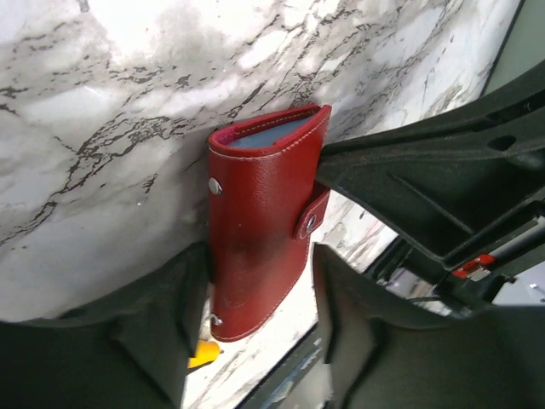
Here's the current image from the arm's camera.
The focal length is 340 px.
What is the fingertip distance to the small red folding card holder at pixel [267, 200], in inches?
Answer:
Roughly 1.3 inches.
